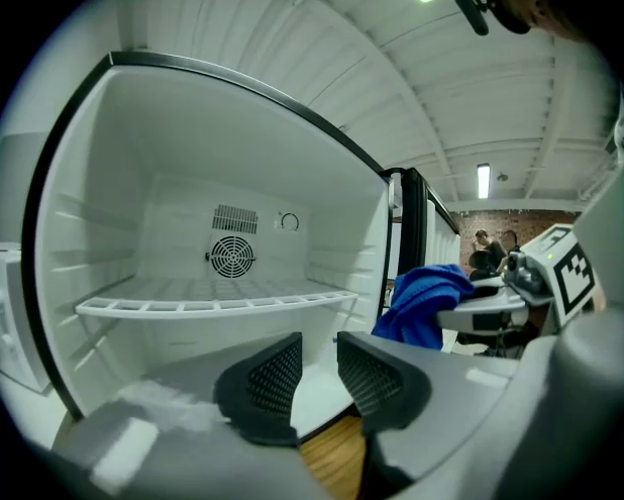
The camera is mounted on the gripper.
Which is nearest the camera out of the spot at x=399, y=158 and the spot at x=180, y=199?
spot at x=180, y=199
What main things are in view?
Open fridge, wire shelf, fan grille, blue cloth, gripper fingers, marker, brick wall, ceiling light
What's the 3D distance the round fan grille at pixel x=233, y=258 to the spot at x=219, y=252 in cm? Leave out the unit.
2.9
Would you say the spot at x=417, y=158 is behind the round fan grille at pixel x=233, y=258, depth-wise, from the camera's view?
Yes
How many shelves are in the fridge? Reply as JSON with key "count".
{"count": 1}
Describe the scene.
A gripper with two black textured fingers is in front of a small open fridge that is empty inside. To the right, another robot gripper with a black-and-white marker is by a blue cloth. Behind it are a brick wall and a white ceiling with a lit lamp.
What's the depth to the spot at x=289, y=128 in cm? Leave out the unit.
13.7
